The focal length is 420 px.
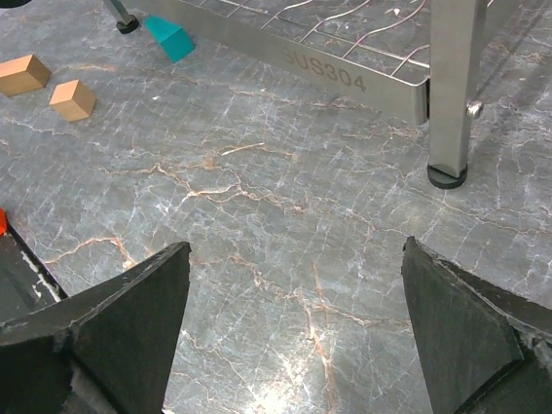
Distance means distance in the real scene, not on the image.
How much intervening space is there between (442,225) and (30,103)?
1.392ft

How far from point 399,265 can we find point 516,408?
16.8 centimetres

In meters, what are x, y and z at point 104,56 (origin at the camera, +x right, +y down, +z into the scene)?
(-0.178, -0.156, 0.446)

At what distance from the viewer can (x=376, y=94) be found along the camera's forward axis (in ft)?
0.725

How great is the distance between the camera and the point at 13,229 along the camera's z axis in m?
0.358

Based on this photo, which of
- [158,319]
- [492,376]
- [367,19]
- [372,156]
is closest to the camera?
[492,376]

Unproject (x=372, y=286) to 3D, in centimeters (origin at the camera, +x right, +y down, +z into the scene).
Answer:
(5.4, 4.5, 23.4)

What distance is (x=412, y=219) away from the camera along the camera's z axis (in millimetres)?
245

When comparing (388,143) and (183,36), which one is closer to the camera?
(388,143)

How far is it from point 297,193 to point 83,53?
1.079 ft

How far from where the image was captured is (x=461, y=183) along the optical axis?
0.804ft

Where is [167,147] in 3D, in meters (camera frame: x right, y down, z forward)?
(-0.087, -0.048, 0.345)

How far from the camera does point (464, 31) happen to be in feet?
0.526

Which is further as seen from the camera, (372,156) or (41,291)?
(41,291)

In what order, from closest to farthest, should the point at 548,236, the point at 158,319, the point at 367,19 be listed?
the point at 158,319, the point at 548,236, the point at 367,19

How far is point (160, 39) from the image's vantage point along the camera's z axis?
1.259 ft

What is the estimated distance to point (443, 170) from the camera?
0.244 meters

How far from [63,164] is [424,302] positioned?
0.352 meters

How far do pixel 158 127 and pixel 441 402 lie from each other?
1.036ft

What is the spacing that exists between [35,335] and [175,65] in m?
0.365

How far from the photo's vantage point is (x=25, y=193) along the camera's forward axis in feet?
1.230

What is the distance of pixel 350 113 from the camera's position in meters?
0.301

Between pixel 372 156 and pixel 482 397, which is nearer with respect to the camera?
pixel 482 397
